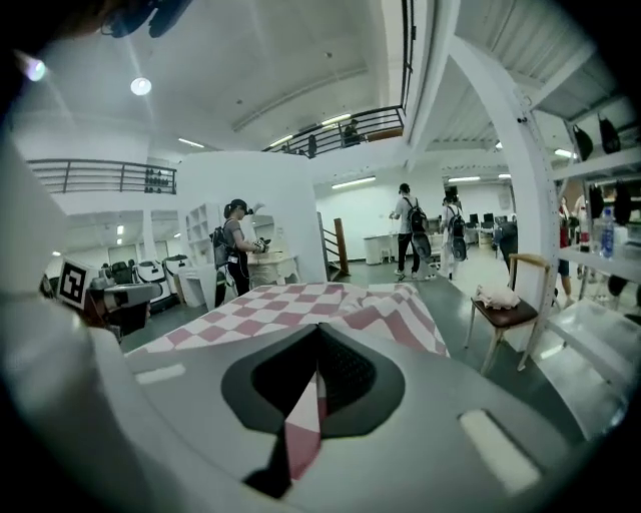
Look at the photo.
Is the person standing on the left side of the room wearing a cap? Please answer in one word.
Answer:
Yes
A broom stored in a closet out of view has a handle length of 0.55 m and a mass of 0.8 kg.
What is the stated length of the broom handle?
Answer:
The stated length of the broom handle is 0.55 m.
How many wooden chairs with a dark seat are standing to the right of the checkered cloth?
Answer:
There is one such chair.
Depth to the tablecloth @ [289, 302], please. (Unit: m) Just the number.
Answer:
0.52
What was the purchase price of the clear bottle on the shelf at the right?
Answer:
The price of the bottle cannot be determined from the photo.
